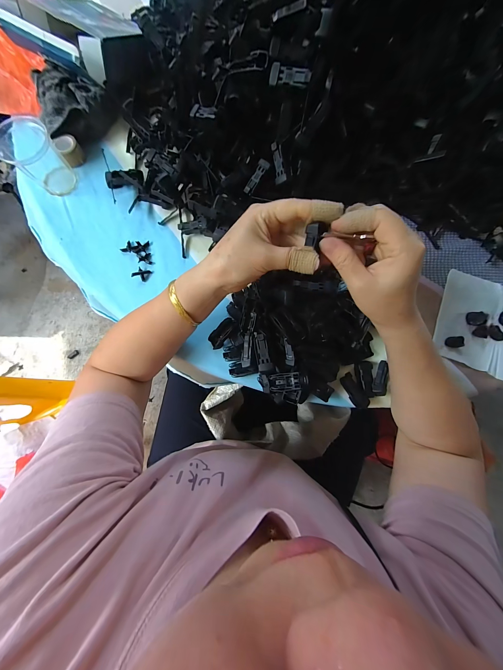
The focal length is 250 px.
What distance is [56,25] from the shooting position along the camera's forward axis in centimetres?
38.2

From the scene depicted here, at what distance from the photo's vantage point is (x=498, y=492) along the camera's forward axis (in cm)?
105.8

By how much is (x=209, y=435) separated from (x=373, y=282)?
18.00 inches

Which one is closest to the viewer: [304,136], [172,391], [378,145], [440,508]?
[440,508]

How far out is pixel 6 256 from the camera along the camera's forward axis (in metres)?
1.296

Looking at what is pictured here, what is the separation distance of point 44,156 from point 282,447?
69.4cm

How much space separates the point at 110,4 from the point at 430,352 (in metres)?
0.877

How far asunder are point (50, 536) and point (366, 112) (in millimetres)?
492

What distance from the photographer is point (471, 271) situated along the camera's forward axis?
1.239 ft

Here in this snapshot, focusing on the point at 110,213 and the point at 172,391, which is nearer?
the point at 110,213

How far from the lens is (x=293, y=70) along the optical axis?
0.844 feet

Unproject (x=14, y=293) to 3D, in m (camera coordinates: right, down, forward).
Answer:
(-1.202, -0.212, 1.253)

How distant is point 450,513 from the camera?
24.0 cm

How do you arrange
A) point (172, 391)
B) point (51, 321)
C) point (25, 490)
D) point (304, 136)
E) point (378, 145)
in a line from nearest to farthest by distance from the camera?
point (25, 490)
point (304, 136)
point (378, 145)
point (172, 391)
point (51, 321)

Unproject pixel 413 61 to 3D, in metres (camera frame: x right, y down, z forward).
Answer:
(0.174, -0.295, 0.267)

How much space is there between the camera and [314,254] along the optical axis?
22.0 centimetres

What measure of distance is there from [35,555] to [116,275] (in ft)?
1.037

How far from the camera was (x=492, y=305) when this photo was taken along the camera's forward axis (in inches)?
14.40

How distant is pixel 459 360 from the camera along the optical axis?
1.136 ft

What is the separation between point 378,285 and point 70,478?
28.8 centimetres

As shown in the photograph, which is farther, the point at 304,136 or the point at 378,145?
the point at 378,145

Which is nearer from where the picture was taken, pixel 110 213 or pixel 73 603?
pixel 73 603

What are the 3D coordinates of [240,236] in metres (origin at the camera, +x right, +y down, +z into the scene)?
(-0.009, -0.089, 0.222)
